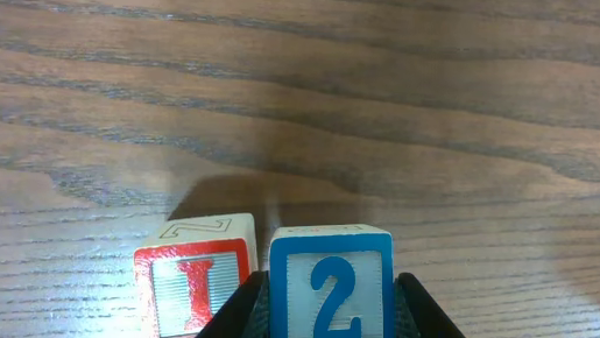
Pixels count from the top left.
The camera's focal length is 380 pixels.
Query: Depth reading at the surface at (484, 89)?
Result: 0.134 meters
Query: What distance separates the surface at (2, 218) from the camera?
Result: 0.128 meters
Query: Work out how far the surface at (341, 113) is from the surface at (103, 76).
Result: 0.079 meters
Query: Estimate the camera's range to the surface at (103, 76).
Result: 0.125 meters
Query: distance camera the surface at (316, 282)
Result: 0.088 meters
